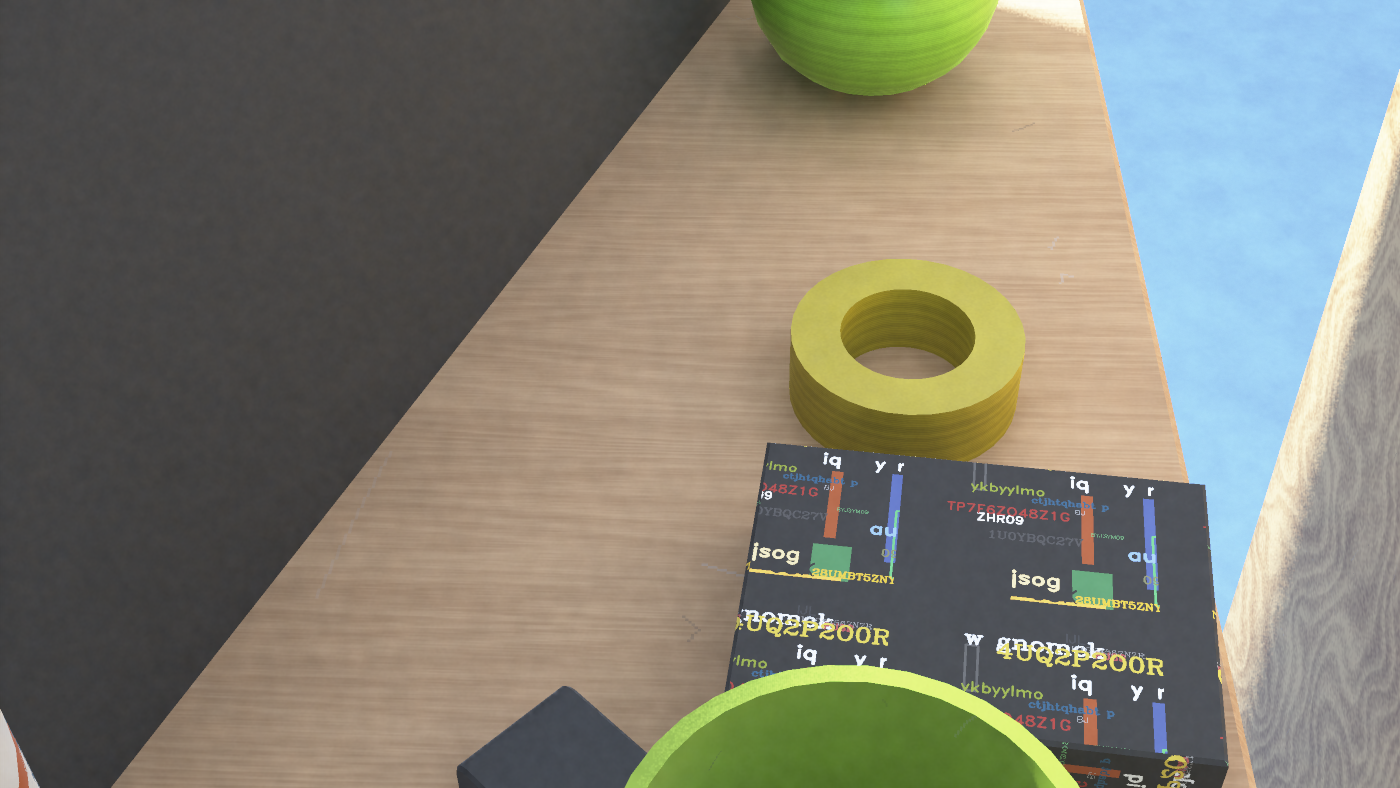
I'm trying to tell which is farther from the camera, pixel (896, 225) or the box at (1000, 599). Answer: Pixel (896, 225).
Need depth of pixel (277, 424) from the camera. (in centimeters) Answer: About 36.3 centimeters.
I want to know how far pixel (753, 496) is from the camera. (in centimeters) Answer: About 39.6 centimeters.
